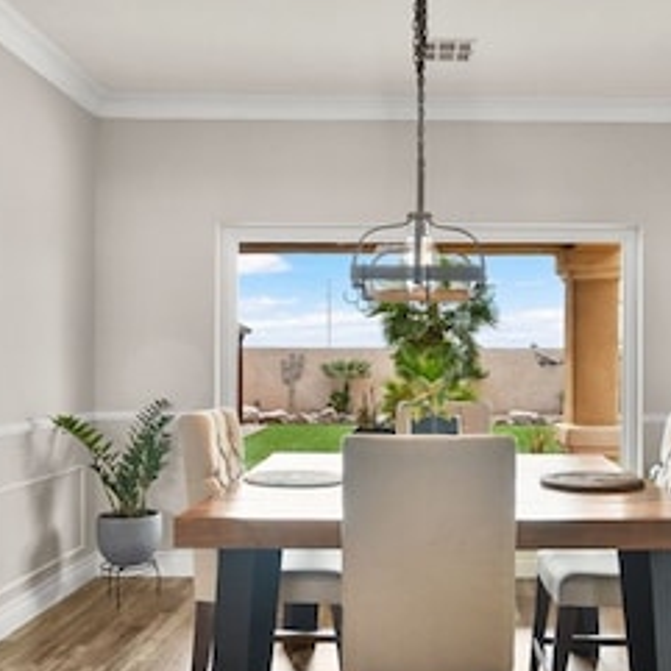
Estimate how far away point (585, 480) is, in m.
3.361
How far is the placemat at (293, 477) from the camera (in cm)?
343.0
